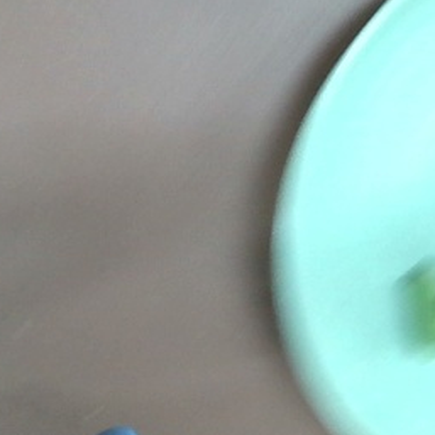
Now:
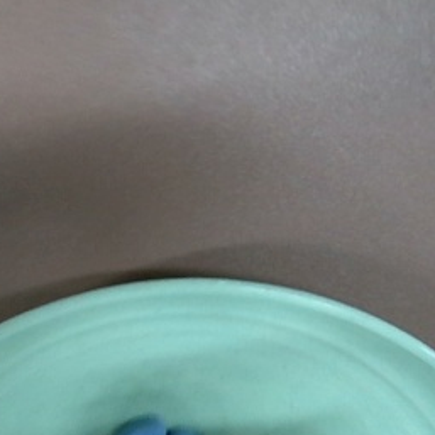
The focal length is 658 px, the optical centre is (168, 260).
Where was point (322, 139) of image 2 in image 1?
out of view
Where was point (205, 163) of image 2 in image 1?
out of view
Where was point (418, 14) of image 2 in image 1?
out of view
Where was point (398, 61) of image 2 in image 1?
out of view
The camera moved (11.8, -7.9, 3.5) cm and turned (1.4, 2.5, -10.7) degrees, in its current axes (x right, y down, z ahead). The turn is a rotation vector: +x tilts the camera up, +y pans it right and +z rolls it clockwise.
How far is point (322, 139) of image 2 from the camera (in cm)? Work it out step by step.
Match in image 1: out of view, so can't triangulate
Estimated depth ≈ 17.2 cm
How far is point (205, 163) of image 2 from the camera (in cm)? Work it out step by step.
Match in image 1: out of view, so can't triangulate
Estimated depth ≈ 17.2 cm
